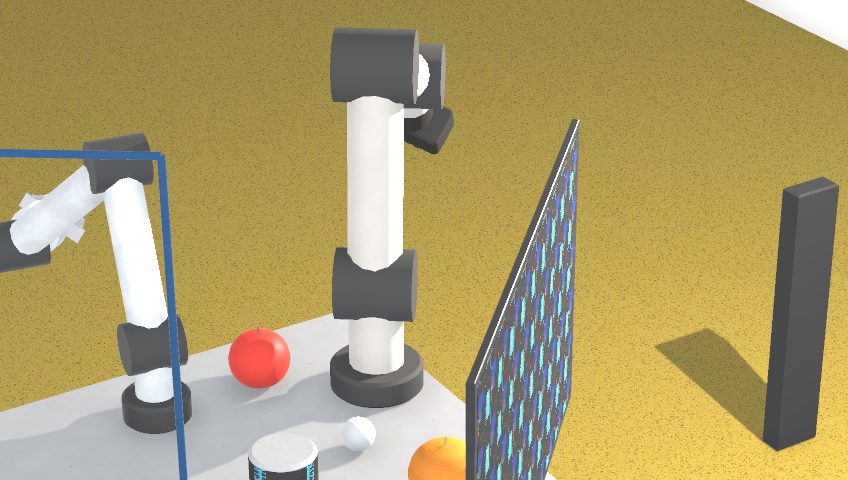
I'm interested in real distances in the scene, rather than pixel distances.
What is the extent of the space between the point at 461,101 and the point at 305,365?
3.153 m

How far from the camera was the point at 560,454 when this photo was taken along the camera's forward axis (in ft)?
13.494

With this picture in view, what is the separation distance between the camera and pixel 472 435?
173.1 centimetres

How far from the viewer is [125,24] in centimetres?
621.4

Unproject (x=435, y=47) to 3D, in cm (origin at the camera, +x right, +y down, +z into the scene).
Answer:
(1.5, -25.1, 271.0)

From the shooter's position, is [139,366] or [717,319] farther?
[717,319]

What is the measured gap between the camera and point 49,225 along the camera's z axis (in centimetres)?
249.8

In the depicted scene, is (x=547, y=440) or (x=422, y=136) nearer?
(x=547, y=440)

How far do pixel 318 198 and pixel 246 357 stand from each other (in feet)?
8.734

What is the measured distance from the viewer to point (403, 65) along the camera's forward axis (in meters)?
2.350

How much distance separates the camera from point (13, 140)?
547.0 cm

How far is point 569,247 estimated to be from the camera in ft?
7.213

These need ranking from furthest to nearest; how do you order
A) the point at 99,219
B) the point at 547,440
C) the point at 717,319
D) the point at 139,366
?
the point at 99,219 → the point at 717,319 → the point at 139,366 → the point at 547,440

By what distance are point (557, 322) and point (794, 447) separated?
2.083 m

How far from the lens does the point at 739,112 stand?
5.606 metres

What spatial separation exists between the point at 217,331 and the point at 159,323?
2.150m

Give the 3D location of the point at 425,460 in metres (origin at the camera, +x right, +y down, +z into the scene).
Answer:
(0.002, 0.241, 2.271)
